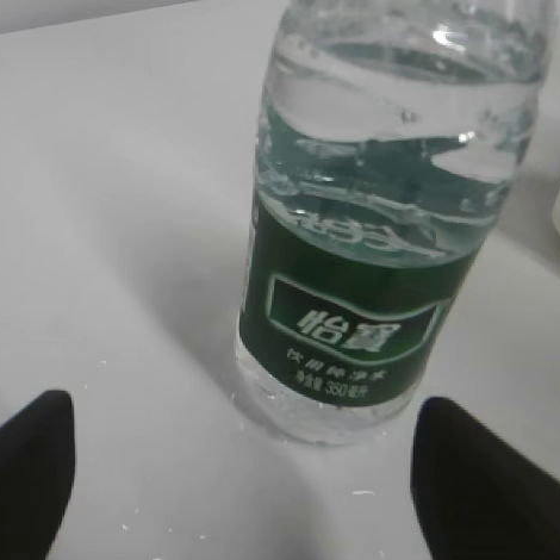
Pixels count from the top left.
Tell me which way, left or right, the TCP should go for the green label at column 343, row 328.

Confirmed: right.

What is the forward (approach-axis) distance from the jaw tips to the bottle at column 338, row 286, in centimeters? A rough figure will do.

Approximately 1 centimeter.

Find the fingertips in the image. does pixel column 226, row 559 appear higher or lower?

In the image, pixel column 226, row 559 appears lower than the fingertips.

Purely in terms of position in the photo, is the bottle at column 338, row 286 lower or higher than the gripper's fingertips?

In the photo, the bottle at column 338, row 286 appears higher than the gripper's fingertips.

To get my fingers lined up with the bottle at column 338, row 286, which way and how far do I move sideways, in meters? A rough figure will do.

Roughly 0.02 meters right for the bottle at column 338, row 286.

